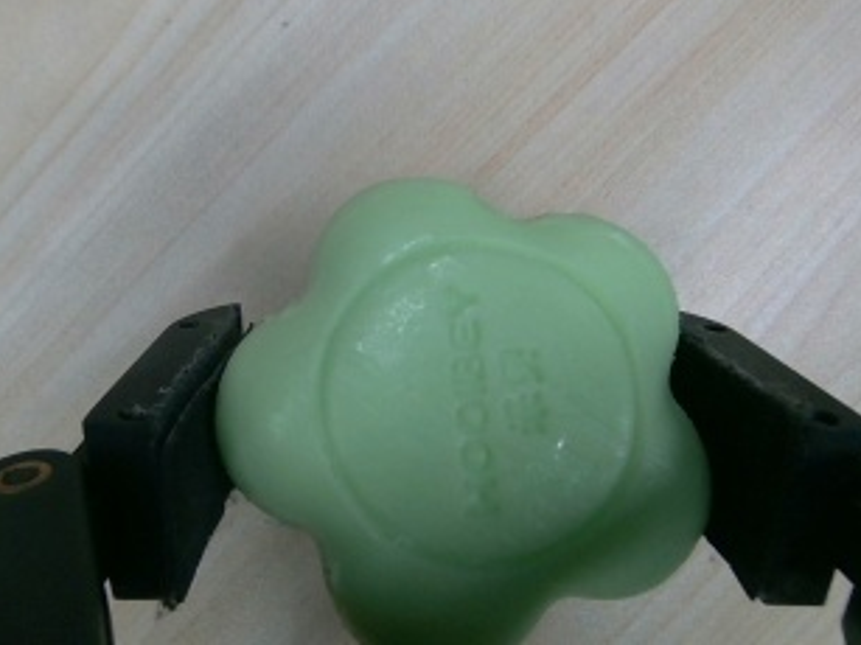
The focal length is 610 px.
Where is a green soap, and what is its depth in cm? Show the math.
Location: (452, 427)
Edges: (225, 453), (669, 371)
Apparent size = √((669 − 225)² + (453 − 371)²) = 452 px
Actual size ≈ 5.8 cm
Depth = focal length × actual size / apparent size = 610 × 5.8 / 452 = 7.8 cm
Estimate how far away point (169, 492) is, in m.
0.069
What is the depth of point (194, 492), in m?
0.076
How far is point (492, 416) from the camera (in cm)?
7.3
